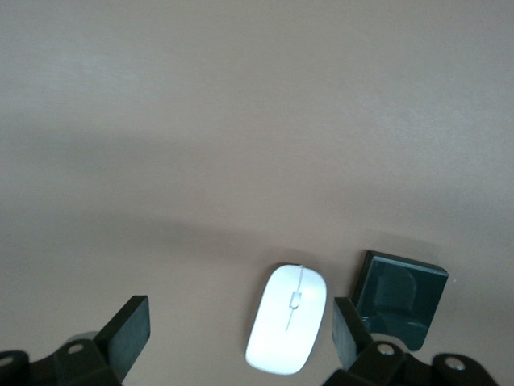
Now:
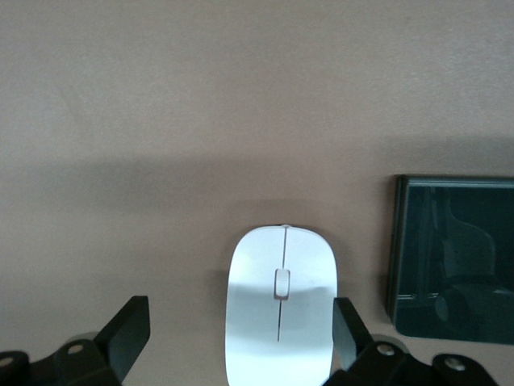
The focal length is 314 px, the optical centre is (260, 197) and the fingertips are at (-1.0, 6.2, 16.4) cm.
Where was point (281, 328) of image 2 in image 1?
[289, 325]
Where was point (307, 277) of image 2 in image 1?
[310, 298]
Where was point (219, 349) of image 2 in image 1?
[244, 338]
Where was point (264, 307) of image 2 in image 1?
[282, 312]
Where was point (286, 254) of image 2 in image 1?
[300, 283]
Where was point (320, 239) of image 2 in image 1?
[320, 277]
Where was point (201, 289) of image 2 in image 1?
[240, 297]
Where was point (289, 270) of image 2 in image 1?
[301, 292]
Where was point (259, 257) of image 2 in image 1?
[284, 282]
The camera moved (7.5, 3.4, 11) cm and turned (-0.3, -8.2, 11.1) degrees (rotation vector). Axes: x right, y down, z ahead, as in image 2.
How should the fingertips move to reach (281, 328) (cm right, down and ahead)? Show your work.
In image 1: (289, 325)
Lens distortion: small
Without the rotation = (289, 325) rotated by (0.3, 8.2, -11.1) degrees = (360, 314)
Parallax in x = 360 - 281 = 79 px
Pixels from centre = 360 - 260 = 100 px
Depth = (focal length · move right - pixels from centre · move ahead) / parallax = (314 · 7.5 - 100 · 11) / 79 = (2355 - 1100) / 79 = 1255 / 79 = 15.9 cm
Right of the camera = (x - centre x) · depth / focal length = (281 - 260) · 15.9 / 314 = 1.1 cm
Down from the camera = (y - centre y) · depth / focal length = (328 - 197) · 15.9 / 314 = 6.6 cm
From the fingertips = (right, down, depth) - fingertips = (1.1, 6.6, 15.9) - (-1.0, 6.2, 16.4) = (2.1, 0.4, -0.5) cm
Would the fingertips close on that exact spot? maybe
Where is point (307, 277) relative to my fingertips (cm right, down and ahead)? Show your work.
In image 1: (310, 298)
Lens distortion: small
Without the rotation = (310, 298) rotated by (0.3, 8.2, -11.1) degrees = (376, 284)
Parallax in x = 376 - 307 = 69 px
Pixels from centre = 376 - 260 = 116 px
Depth = (focal length · move right - pixels from centre · move ahead) / parallax = (314 · 7.5 - 116 · 11) / 69 = (2355 - 1276) / 69 = 1079 / 69 = 15.6 cm
Right of the camera = (x - centre x) · depth / focal length = (307 - 260) · 15.6 / 314 = 2.3 cm
Down from the camera = (y - centre y) · depth / focal length = (277 - 197) · 15.6 / 314 = 4.0 cm
From the fingertips = (right, down, depth) - fingertips = (2.3, 4.0, 15.6) - (-1.0, 6.2, 16.4) = (3.3, -2.2, -0.8) cm
Would the fingertips close on that exact spot? no
